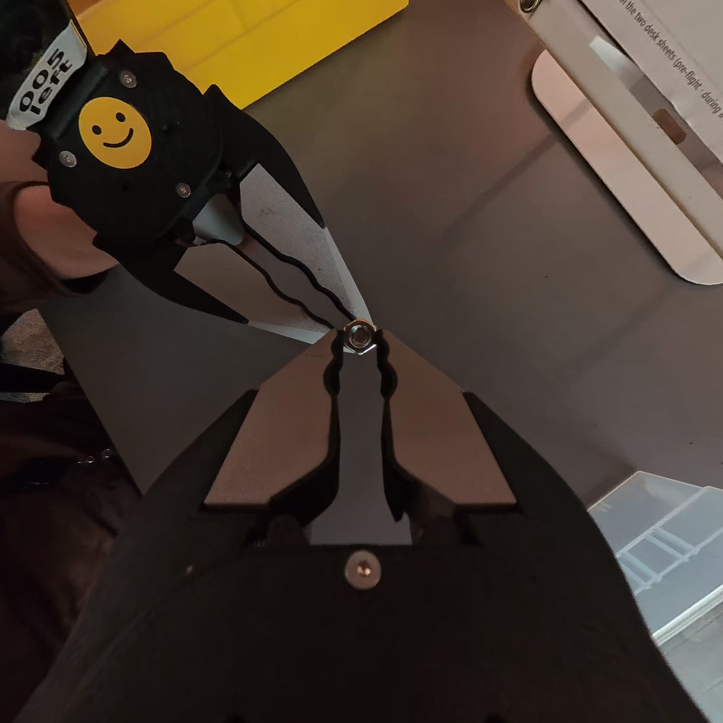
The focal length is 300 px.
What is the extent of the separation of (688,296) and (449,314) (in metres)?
0.18

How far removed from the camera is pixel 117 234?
133mm

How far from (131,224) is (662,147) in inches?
9.93

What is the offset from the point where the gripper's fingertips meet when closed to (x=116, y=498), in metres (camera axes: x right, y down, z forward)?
(-0.265, 0.162, 0.176)

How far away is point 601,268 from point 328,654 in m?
0.29

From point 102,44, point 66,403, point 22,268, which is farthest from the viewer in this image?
point 66,403

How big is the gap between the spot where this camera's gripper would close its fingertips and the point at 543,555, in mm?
114

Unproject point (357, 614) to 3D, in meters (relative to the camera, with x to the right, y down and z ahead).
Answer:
(-0.001, 0.037, 0.045)

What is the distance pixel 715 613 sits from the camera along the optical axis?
21.9cm

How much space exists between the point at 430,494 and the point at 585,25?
0.23m

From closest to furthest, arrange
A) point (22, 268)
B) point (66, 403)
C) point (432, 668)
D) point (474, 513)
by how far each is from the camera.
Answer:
point (432, 668)
point (474, 513)
point (22, 268)
point (66, 403)

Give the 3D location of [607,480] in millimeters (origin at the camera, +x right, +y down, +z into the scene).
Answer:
(187, 90, 230)

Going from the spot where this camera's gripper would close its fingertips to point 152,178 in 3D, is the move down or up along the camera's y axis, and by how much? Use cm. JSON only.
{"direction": "up", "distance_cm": 6.5}

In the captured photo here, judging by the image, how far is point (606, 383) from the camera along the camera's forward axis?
0.23 metres

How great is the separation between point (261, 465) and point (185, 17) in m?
0.27

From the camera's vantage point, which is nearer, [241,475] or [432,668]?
[432,668]

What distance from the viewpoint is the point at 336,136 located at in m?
0.26

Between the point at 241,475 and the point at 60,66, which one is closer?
the point at 241,475

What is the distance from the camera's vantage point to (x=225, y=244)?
0.15 m

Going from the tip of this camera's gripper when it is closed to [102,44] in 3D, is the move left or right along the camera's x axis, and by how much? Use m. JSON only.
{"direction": "left", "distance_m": 0.152}

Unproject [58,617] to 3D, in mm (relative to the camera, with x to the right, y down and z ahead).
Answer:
(-272, 230, 272)

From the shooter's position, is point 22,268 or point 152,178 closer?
point 152,178

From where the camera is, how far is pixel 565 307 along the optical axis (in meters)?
0.24

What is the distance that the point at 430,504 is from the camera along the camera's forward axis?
6.6cm

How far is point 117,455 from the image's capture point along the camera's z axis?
349 millimetres

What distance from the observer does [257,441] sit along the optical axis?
7.8 centimetres

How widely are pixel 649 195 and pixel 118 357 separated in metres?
0.45
